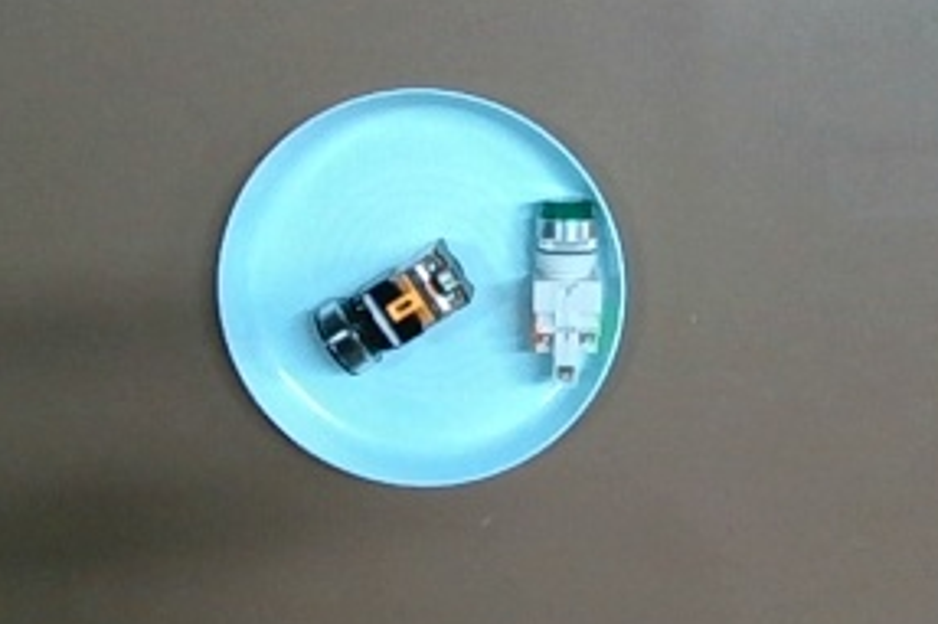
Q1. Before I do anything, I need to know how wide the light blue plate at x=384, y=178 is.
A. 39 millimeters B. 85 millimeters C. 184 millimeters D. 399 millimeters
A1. C

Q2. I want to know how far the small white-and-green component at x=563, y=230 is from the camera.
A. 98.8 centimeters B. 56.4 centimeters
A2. B

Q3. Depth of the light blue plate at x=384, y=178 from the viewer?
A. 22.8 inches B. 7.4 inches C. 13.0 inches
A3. A

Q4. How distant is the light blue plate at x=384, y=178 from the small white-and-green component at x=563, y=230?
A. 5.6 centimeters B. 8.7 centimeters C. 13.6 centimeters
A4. B

